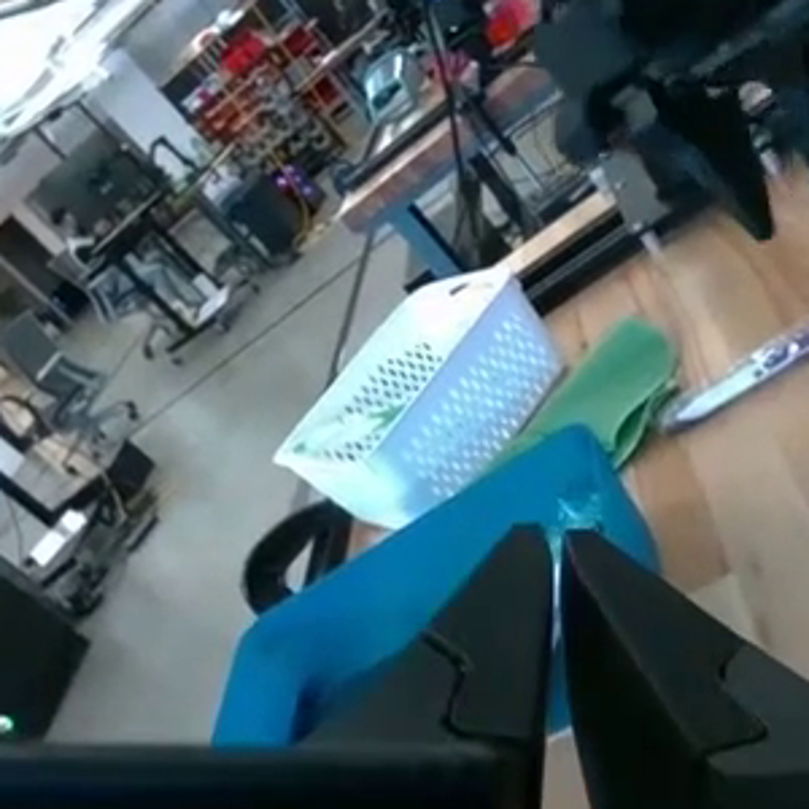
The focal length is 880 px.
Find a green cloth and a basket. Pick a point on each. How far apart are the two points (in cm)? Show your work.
Green cloth: at (610, 397), depth ≈ 56.6 cm
Basket: at (419, 413), depth ≈ 57.1 cm
Gap in the image plane ≈ 12.5 cm
Depth gap = 57.1 - 56.6 = 0.5 cm
Straight-line distance = √(gap in the image plane² + depth gap²) = √(12.5² + 0.5²) = 12.5 cm
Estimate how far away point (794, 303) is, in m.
0.525
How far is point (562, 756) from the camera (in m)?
0.314
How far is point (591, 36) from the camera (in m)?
0.333
